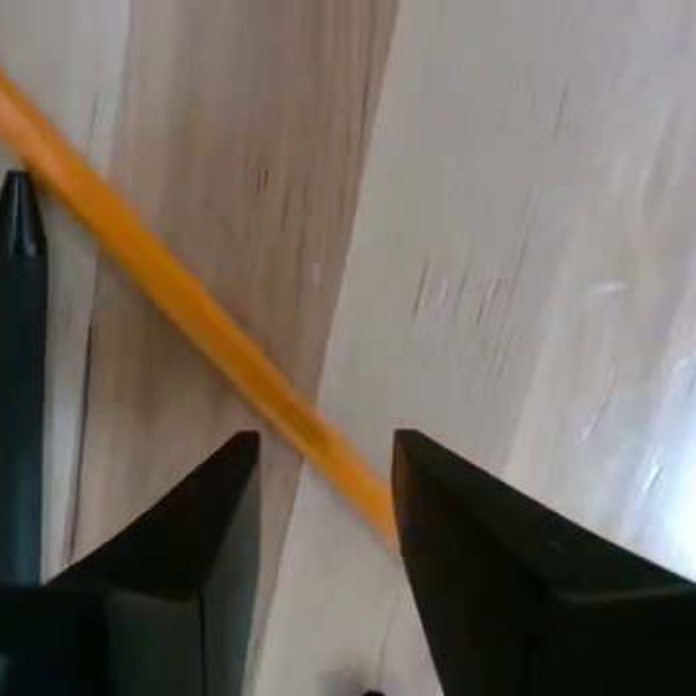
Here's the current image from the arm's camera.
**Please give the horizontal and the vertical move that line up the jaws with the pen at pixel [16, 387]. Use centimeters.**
5.5 cm left and 1.1 cm up.

